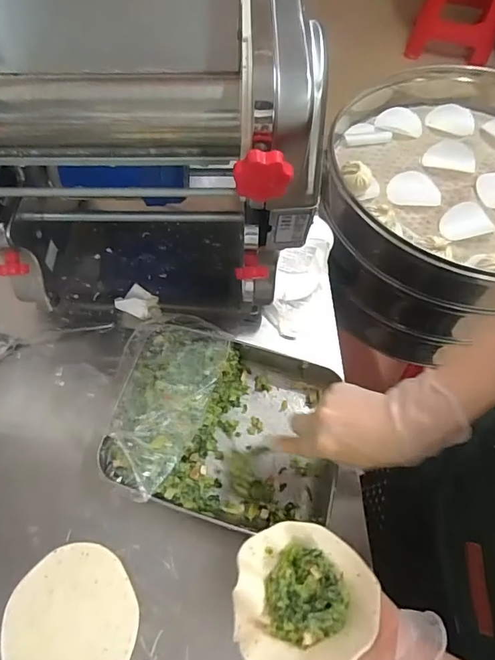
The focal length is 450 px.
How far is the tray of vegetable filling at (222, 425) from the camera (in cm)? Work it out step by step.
Edge pixels: (102, 439), (330, 510)
Actual size ≈ 27.8 cm
Apparent size = √((330 − 102)² + (510 − 439)²) = 239 px
Distance = focal length × actual size / apparent size = 450 × 27.8 / 239 = 52.3 cm
